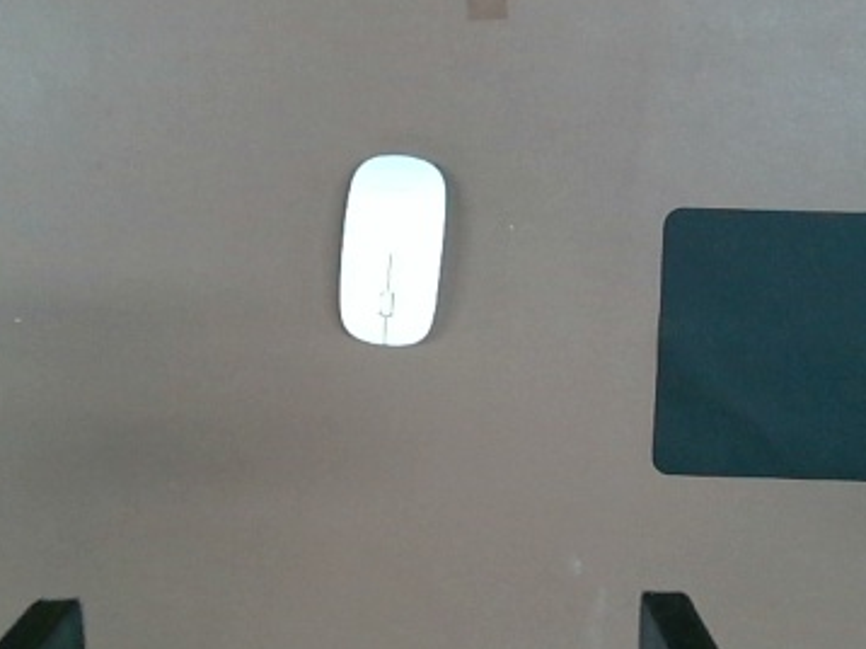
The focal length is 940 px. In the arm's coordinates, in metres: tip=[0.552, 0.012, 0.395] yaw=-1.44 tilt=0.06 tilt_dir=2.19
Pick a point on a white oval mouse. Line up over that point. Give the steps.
White oval mouse: at (393, 286)
Spot straight below the gripper: (443, 283)
Error right in the image ≈ -0.029 m
Error up in the image ≈ 0.000 m
Image right, in the arm's axes = (cos(yaw), sin(yaw)) = (cos(-1.44), sin(-1.44)) = (0.130, -0.991)
Image up, in the arm's axes = (-sin(yaw), cos(yaw)) = (0.991, 0.130)
Move = error right * image right + error up * image up = -0.029 * (0.130, -0.991) + 0.000 * (0.991, 0.130) = (-0.004, 0.029) m
Goal = tip + move = (0.552, 0.012) + (-0.004, 0.029) = (0.548, 0.041) m
Length of the move = sqrt((-0.004)^2 + 0.029^2) = 0.029 m
Lined up already (within 0.02 m)? 0.029 >= 0.02, so no
